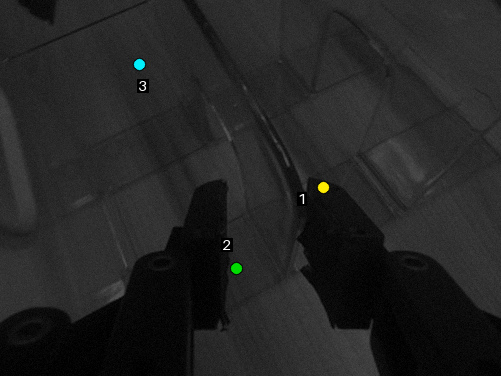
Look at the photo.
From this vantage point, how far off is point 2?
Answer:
about 19.7 cm
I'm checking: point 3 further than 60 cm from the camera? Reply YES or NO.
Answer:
NO
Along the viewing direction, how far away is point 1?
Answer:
about 10.0 cm
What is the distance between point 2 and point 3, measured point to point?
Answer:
about 17.8 cm
